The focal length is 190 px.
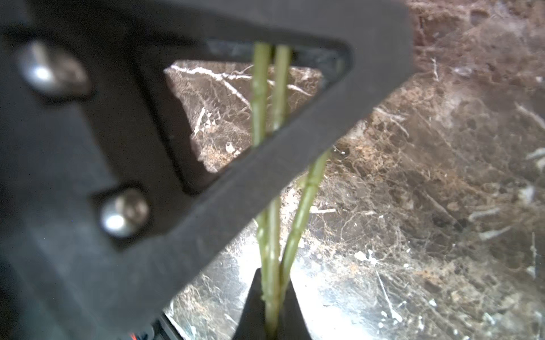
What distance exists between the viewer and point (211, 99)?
29.4cm

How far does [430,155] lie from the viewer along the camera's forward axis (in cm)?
19.3

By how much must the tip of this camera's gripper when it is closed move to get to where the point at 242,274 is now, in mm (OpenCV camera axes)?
(-36, 72, 143)

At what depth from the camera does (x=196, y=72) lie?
31.2cm

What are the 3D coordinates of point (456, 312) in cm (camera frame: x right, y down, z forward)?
(16.5, 11.9, 16.9)

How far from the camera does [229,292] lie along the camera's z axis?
0.790 feet

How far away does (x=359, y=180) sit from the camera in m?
0.211

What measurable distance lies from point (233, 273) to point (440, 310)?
215mm

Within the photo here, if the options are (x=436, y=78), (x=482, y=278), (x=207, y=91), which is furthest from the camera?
(x=207, y=91)

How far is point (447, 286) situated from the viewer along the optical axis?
0.174 meters

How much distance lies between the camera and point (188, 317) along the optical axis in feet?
0.836

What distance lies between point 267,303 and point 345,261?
165mm

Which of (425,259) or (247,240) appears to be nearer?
(425,259)

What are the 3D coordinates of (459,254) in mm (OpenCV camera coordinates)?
(173, 73, 174)

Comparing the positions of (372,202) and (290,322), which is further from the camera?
(372,202)

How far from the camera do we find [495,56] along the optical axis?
0.613ft

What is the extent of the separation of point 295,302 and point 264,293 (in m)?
0.012

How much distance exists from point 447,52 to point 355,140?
0.124 m

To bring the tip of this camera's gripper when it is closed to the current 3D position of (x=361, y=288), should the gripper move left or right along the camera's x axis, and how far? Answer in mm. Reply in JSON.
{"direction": "right", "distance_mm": 92}

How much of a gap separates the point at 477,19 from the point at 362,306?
300 millimetres

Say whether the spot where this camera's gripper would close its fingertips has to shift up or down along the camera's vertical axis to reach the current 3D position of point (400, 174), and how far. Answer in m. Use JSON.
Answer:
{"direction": "up", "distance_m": 0.045}

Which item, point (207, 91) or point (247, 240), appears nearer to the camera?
point (247, 240)

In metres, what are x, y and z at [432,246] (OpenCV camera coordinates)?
(0.154, 0.069, 0.181)

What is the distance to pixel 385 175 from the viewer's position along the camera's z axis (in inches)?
8.00

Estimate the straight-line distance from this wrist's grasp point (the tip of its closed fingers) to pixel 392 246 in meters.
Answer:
0.157

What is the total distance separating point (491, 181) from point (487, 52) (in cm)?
12.1

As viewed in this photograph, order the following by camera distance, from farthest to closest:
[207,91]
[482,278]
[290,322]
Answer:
1. [207,91]
2. [482,278]
3. [290,322]
